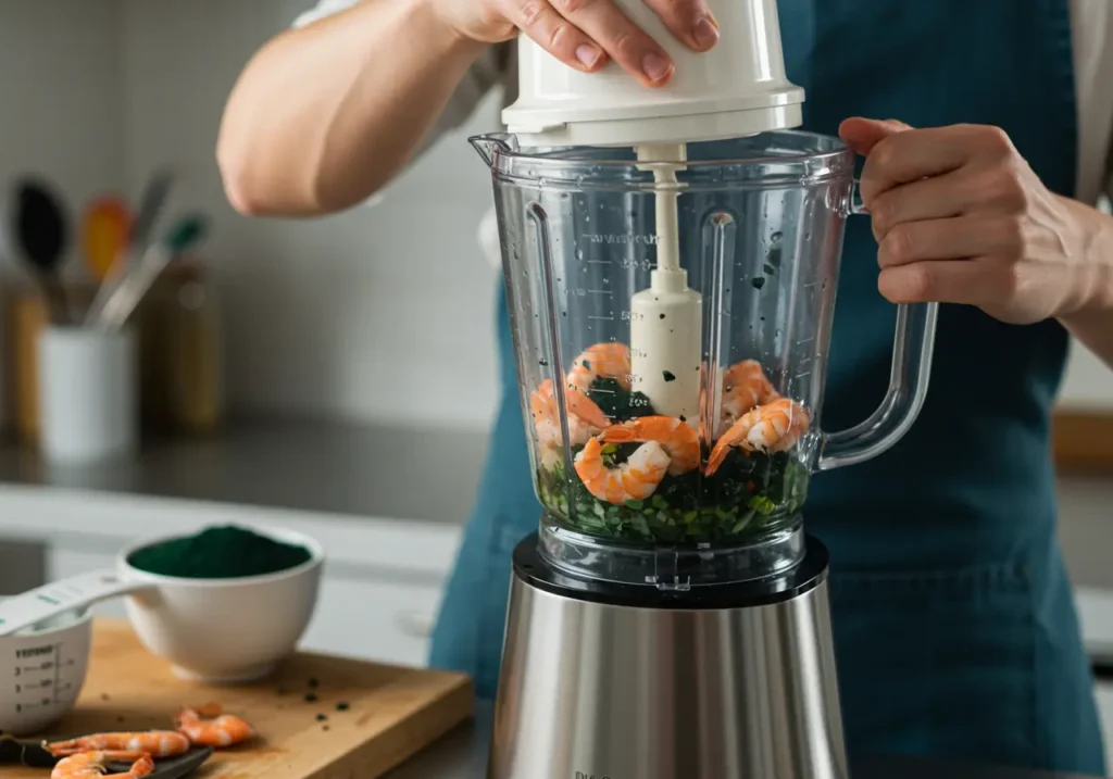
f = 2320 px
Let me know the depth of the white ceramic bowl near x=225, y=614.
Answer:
About 1254 mm.
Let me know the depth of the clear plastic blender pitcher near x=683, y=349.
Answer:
About 1110 mm.
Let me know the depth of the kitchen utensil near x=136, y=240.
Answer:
About 2397 mm.
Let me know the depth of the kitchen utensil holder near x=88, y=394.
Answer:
About 2295 mm.
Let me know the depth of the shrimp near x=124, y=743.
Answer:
About 1165 mm.
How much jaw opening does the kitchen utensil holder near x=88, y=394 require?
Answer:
About 97 mm.
